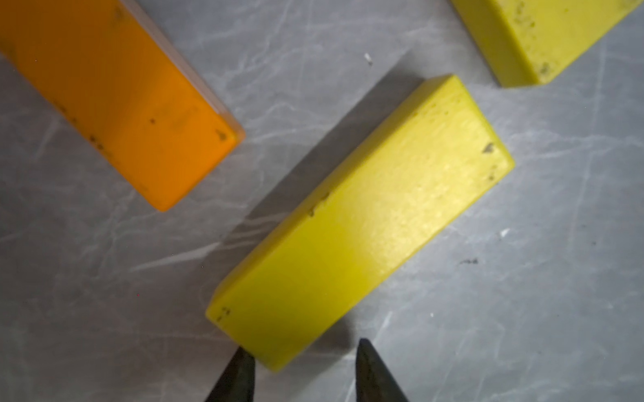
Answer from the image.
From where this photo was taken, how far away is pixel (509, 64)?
Pixel (509, 64) sits about 7.3 cm away.

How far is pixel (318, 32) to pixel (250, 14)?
About 1.9 cm apart.

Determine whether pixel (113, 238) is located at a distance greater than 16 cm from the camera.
No

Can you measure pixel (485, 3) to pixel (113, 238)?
Roughly 12.0 cm.

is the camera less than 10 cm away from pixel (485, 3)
Yes

